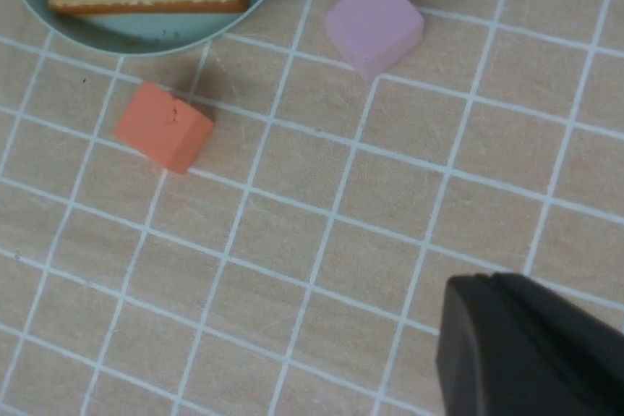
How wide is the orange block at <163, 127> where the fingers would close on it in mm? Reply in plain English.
roughly 46 mm

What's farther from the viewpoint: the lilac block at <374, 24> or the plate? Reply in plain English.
Probably the plate.

